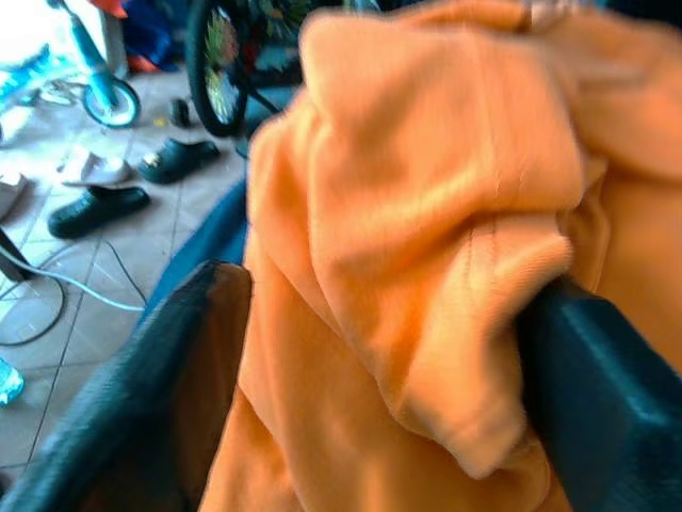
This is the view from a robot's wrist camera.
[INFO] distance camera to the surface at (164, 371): 60mm.
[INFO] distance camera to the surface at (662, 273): 104mm.
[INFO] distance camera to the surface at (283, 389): 104mm.
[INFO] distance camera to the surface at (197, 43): 988mm.
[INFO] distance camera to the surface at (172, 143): 1076mm.
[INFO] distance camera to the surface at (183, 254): 211mm.
